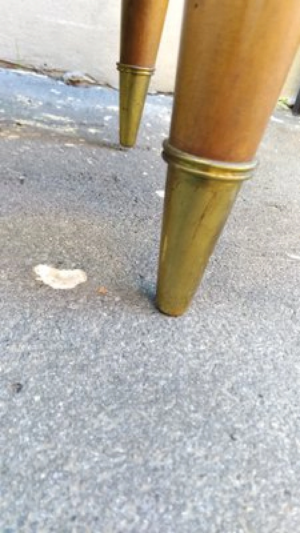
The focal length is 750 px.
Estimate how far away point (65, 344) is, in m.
0.320
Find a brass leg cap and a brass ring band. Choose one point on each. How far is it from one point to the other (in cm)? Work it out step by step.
Brass leg cap: pixel (193, 222), depth ~ 32.7 cm
Brass ring band: pixel (208, 165), depth ~ 31.1 cm
Offset across the image ~ 2.3 cm
Depth offset = 32.7 - 31.1 = 1.6 cm
Straight-line distance = sqrt(offset across the image**2 + depth offset**2) = sqrt(2.3**2 + 1.6**2) = 2.8 cm
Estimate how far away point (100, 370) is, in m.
0.310
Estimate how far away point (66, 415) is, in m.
0.287
